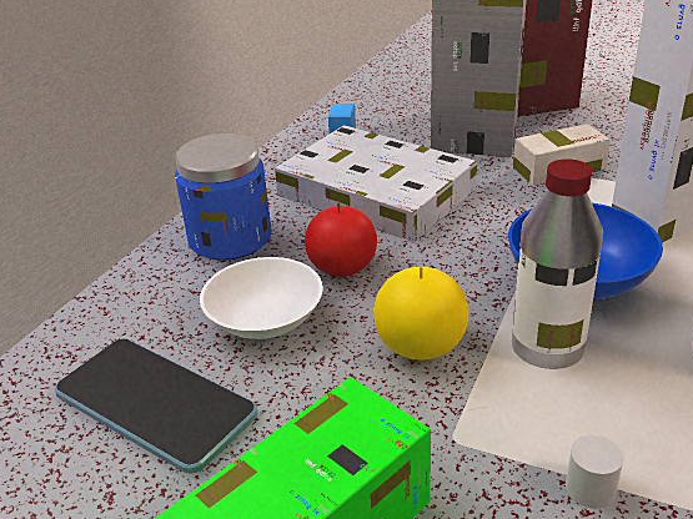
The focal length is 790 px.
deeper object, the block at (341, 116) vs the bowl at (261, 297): block
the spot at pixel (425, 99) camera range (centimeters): 105
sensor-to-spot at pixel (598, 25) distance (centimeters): 125
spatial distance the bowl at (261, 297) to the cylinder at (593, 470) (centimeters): 32
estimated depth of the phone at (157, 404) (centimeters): 58
